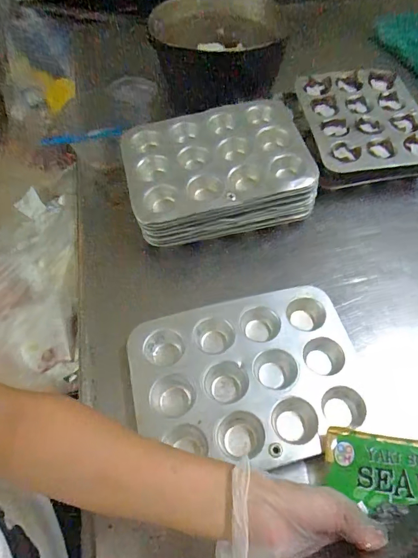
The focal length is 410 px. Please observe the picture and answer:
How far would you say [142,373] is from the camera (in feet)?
1.451

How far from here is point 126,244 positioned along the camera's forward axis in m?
1.164

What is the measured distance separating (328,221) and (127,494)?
1.425 ft

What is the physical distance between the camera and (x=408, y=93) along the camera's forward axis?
2.147 feet

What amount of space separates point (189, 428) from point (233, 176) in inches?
12.53

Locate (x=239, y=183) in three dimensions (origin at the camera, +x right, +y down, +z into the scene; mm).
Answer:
(42, -127, 540)

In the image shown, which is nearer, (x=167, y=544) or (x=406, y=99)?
(x=167, y=544)

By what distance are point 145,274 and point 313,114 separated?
0.719 m

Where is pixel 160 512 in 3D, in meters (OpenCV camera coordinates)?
(-0.032, 0.158, 0.277)

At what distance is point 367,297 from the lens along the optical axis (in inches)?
20.18

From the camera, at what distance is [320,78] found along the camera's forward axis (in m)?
0.699

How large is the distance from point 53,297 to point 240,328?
2.953ft

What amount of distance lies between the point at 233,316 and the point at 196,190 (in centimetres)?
17.8

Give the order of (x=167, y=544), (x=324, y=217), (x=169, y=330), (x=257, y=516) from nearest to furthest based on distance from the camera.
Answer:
(x=257, y=516)
(x=167, y=544)
(x=169, y=330)
(x=324, y=217)

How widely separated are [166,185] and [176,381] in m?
0.250

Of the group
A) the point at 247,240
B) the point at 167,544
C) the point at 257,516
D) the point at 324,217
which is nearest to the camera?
the point at 257,516

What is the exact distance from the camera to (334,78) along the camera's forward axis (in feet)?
2.224

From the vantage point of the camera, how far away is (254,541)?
26.8 centimetres

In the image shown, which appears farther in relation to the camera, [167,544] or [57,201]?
[57,201]

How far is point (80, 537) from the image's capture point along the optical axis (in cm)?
36.6

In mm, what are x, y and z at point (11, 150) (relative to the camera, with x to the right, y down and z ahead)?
(-788, -515, 1684)

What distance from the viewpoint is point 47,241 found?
1.239m

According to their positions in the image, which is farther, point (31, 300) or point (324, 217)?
point (31, 300)
